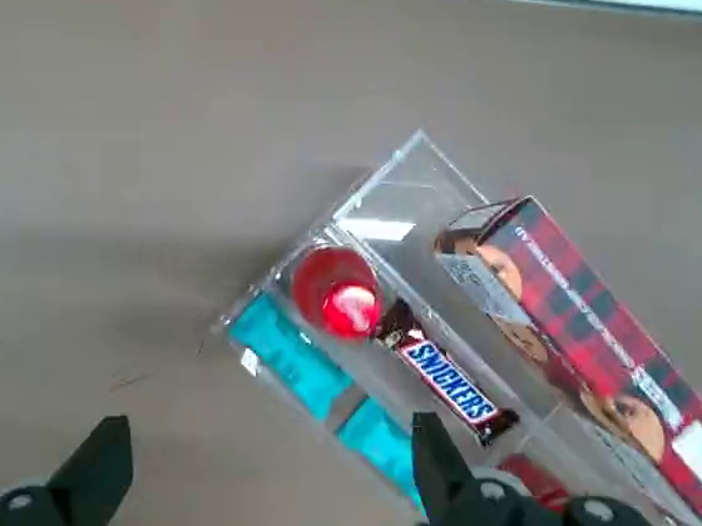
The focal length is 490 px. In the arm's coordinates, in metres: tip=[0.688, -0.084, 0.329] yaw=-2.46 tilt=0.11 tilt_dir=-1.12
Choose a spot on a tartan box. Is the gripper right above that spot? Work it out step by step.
Tartan box: pixel (555, 311)
Spot straight below the gripper: (286, 302)
Gap right in the picture ≈ 0.140 m
Gap up in the picture ≈ 0.020 m
Picture right, in the arm's axes = (cos(yaw), sin(yaw)) = (cos(-2.46), sin(-2.46)) = (-0.777, -0.630)
Picture up, in the arm's axes = (-sin(yaw), cos(yaw)) = (0.630, -0.777)
Move = gap right × picture right + gap up × picture up = 0.140 × (-0.777, -0.630) + 0.020 × (0.630, -0.777) = (-0.096, -0.104) m
Target = tip + move = (0.688, -0.084) + (-0.096, -0.104) = (0.592, -0.188) m
Distance to move = √((-0.096)² + (-0.104)²) = 0.142 m
Lined up (within 0.02 m)? 0.142 ≥ 0.02, so no
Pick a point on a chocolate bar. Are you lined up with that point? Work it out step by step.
Chocolate bar: pixel (399, 332)
Spot straight below the gripper: (286, 302)
Gap right in the picture ≈ 0.091 m
Gap up in the picture ≈ -0.017 m
Picture right, in the arm's axes = (cos(yaw), sin(yaw)) = (cos(-2.46), sin(-2.46)) = (-0.777, -0.630)
Picture up, in the arm's axes = (-sin(yaw), cos(yaw)) = (0.630, -0.777)
Move = gap right × picture right + gap up × picture up = 0.091 × (-0.777, -0.630) + (-0.017) × (0.630, -0.777) = (-0.081, -0.044) m
Target = tip + move = (0.688, -0.084) + (-0.081, -0.044) = (0.607, -0.128) m
Distance to move = √((-0.081)² + (-0.044)²) = 0.092 m
Lined up (within 0.02 m)? 0.092 ≥ 0.02, so no
